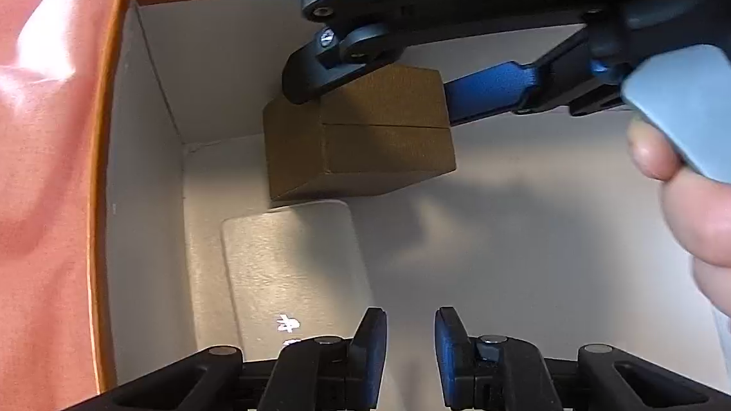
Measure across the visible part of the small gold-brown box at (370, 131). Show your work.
Real size ≈ 7.5 cm
Endpoints: (265, 151), (447, 118)
Size in the image = √((447 - 265)² + (151 - 118)²) = 185 px
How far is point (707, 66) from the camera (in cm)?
10.1
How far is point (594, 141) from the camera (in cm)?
28.4
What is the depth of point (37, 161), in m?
0.163
